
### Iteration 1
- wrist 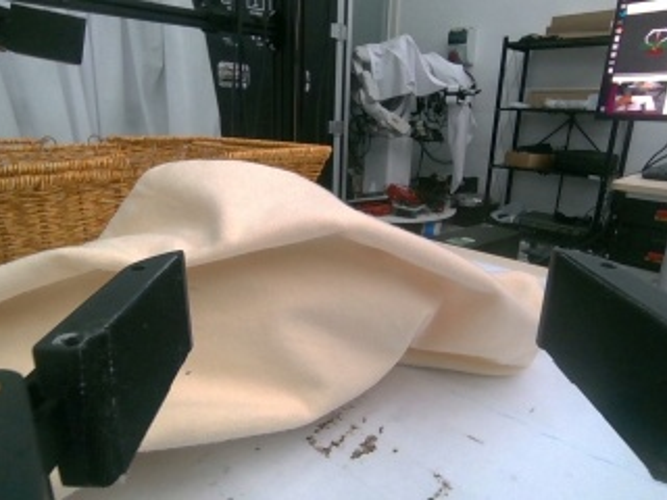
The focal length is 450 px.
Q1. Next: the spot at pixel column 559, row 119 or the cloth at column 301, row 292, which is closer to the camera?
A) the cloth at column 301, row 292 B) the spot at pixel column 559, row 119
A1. A


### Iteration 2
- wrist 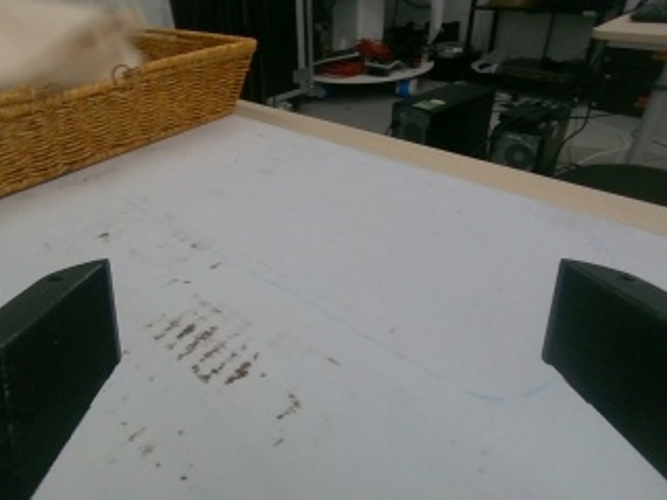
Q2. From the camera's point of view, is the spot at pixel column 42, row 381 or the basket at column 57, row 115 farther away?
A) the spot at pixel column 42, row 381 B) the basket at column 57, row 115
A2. B

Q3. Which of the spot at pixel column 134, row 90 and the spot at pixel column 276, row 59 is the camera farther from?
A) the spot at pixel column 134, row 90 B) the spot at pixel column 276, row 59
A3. B

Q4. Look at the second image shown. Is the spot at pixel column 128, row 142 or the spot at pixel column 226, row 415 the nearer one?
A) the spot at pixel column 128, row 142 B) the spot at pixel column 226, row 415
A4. B

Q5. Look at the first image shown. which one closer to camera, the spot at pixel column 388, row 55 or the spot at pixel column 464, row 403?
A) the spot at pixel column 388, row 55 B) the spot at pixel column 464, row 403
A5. B

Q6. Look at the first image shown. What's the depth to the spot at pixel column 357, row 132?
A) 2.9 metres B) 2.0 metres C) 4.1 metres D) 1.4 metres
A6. A

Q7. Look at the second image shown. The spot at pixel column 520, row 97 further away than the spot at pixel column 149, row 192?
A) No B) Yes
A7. B

